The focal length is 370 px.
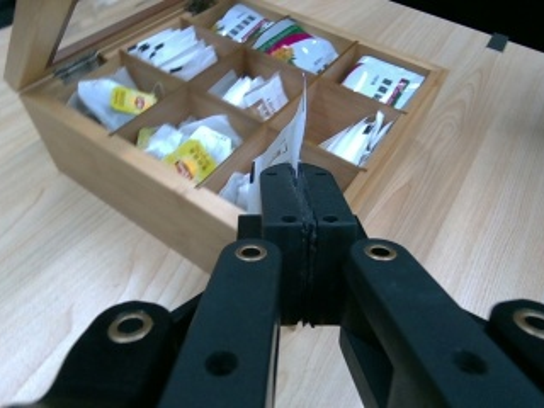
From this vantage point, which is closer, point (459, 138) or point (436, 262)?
point (436, 262)

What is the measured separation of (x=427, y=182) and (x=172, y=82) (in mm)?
228

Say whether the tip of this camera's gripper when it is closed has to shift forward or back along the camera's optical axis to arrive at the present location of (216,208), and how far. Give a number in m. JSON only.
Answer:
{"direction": "forward", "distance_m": 0.082}

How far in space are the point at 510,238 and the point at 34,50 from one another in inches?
14.11

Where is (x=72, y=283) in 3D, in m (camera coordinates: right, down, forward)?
(-0.132, 0.052, 0.239)

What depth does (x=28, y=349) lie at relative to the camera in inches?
8.32

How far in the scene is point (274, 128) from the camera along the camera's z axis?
0.790ft

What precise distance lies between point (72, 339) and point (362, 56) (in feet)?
1.006

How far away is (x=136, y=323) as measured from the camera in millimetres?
60

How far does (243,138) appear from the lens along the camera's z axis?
0.828ft

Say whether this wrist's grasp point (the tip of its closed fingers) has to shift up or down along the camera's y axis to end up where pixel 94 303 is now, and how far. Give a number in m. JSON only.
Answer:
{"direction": "down", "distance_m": 0.057}

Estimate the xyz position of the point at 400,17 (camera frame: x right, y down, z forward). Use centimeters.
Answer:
(18.4, -26.7, 52.8)

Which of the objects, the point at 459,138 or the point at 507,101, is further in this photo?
the point at 507,101

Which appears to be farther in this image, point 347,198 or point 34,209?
point 34,209

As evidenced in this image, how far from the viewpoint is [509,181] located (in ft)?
1.100

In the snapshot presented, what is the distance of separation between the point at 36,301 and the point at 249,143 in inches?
6.60

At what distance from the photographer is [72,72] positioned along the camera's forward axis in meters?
0.258

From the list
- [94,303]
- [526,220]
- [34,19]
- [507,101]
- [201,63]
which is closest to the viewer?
[34,19]

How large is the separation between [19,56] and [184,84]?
9.9 centimetres

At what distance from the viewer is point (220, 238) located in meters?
0.206

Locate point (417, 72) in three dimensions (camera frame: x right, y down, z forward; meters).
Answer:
(0.120, -0.109, 0.305)

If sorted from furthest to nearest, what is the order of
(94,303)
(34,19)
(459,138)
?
(459,138), (94,303), (34,19)

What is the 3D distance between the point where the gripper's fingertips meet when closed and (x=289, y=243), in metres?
0.033

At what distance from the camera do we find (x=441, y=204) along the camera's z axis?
0.310 meters

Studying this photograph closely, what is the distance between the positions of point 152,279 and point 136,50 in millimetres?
176

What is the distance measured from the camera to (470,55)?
0.477 metres

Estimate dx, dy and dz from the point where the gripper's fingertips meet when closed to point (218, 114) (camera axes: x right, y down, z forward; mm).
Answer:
(-47, -70, 147)
